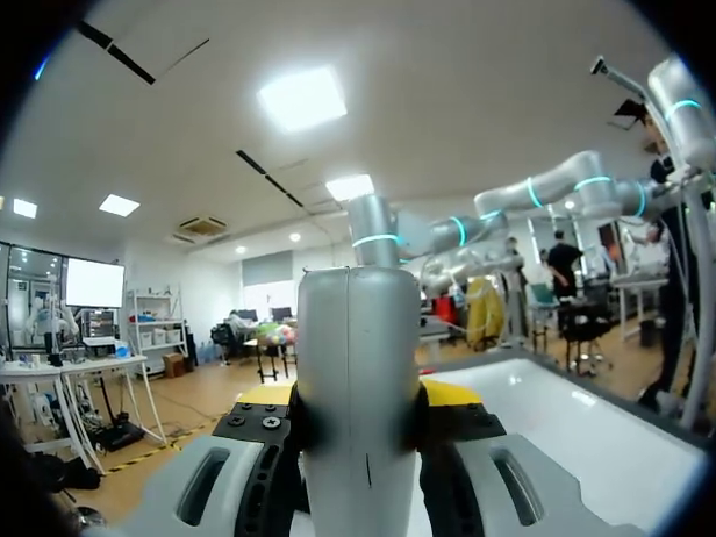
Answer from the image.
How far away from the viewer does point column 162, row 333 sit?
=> Point column 162, row 333 appears at a camera distance of 3.30 m.
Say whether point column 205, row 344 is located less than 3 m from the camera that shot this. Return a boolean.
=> false
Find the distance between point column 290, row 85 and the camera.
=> Relative to the camera, point column 290, row 85 sits at a depth of 1.41 m.
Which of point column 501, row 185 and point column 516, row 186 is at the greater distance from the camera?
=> For point column 501, row 185 versus point column 516, row 186, the deeper object is point column 501, row 185.
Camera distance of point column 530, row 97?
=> The estimated depth of point column 530, row 97 from the camera is 1.50 m.
